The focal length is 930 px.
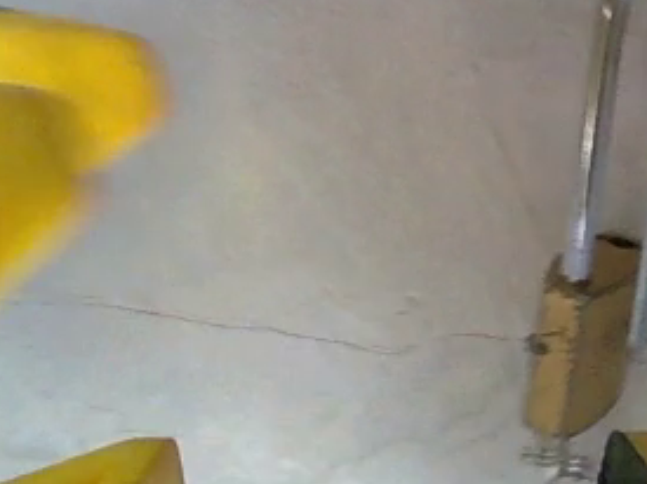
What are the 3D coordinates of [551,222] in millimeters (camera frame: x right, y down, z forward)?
(43, -4, 172)

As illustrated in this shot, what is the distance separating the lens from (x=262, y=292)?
0.20 meters

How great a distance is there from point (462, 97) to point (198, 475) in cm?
10.4

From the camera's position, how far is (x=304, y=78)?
0.622 feet

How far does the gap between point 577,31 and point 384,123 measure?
0.138 ft

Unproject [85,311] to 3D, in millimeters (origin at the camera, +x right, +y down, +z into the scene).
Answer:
(-55, 16, 222)

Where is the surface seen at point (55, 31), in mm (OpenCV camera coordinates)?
(-45, -35, 154)

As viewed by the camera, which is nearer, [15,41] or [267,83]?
[15,41]

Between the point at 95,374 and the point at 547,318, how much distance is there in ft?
0.36

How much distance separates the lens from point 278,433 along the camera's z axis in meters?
0.20

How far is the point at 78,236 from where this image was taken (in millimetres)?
220

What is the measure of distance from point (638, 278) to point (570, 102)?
3.4cm

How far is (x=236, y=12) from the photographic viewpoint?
0.637ft

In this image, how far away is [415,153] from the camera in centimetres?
18.2

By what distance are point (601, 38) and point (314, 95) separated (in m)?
0.06

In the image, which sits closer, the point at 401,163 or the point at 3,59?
the point at 3,59

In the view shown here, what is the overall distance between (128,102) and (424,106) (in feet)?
0.19

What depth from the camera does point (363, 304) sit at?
0.628 feet

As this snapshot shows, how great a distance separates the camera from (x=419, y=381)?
18.9cm

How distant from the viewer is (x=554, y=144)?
170 millimetres
